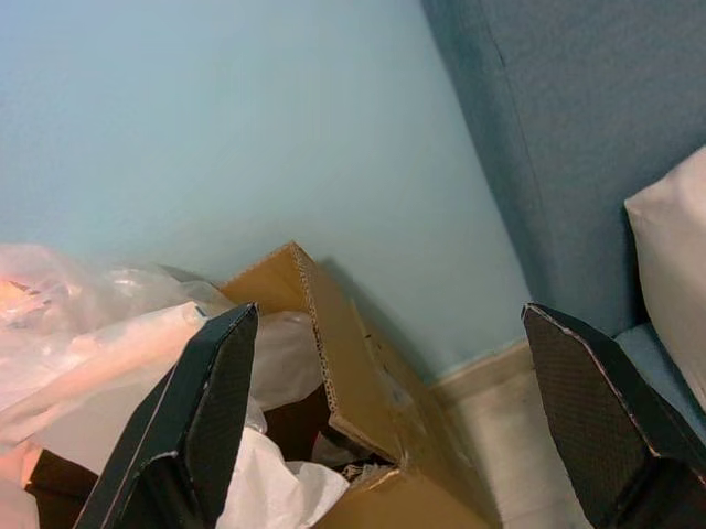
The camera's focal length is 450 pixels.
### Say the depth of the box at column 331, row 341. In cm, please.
35.8 centimeters

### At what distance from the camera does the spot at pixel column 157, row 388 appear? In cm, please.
7.8 centimeters

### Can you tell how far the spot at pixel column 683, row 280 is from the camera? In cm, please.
30.6 centimeters

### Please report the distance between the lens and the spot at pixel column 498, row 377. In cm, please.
69.2 centimeters

